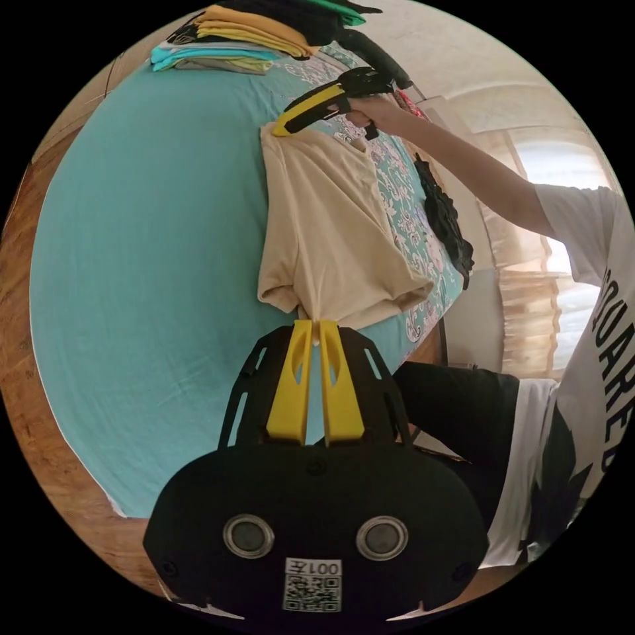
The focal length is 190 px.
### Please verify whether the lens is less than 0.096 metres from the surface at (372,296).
no

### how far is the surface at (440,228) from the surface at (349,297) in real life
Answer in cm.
57.0

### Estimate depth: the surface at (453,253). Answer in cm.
58.2

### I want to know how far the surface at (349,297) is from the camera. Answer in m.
0.208

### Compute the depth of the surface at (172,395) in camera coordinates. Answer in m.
0.103

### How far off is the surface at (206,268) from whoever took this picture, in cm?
12.7

